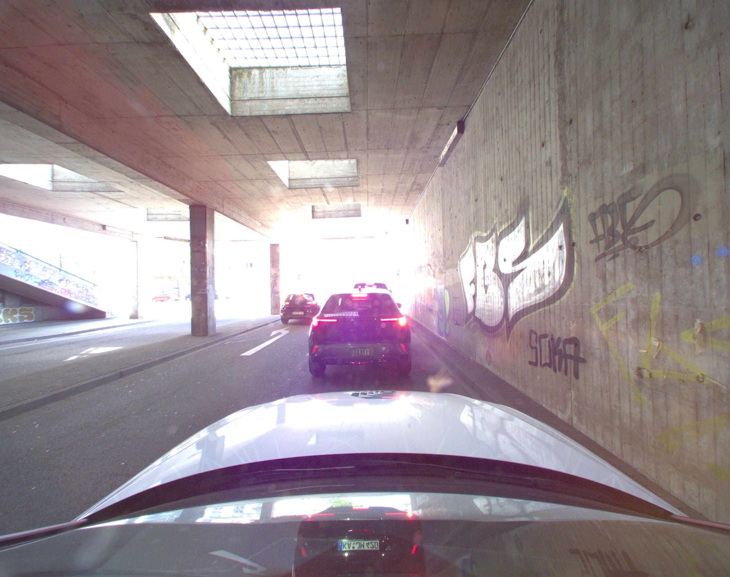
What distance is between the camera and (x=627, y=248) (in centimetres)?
217

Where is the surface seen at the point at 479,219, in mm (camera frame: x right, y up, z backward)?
(1998, 1206, -4975)

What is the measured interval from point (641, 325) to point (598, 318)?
1.31ft

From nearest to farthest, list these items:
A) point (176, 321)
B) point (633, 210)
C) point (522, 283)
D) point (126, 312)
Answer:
point (633, 210), point (522, 283), point (176, 321), point (126, 312)

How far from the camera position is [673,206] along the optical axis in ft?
6.03

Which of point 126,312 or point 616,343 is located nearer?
point 616,343

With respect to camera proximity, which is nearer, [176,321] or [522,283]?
[522,283]

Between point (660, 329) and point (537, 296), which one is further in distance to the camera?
point (537, 296)

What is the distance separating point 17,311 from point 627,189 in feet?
72.0

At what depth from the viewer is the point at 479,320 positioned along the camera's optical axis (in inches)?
197

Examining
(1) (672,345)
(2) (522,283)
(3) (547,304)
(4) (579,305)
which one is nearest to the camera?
(1) (672,345)

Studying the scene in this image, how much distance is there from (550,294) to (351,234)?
14.5 meters

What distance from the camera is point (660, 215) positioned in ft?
6.35

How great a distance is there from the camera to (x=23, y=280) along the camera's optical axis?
467 inches

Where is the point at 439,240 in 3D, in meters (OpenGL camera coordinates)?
(1.98, 1.30, -7.78)

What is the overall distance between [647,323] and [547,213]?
154cm

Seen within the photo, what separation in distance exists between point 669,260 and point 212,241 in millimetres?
10078

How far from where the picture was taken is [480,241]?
16.2 ft

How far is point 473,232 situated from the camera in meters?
5.28

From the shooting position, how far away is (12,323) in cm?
1291

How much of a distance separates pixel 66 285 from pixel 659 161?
67.8 feet

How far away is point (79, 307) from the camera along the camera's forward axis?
48.2ft

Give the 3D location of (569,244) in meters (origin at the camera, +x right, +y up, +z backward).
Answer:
(2.03, 0.43, -2.77)
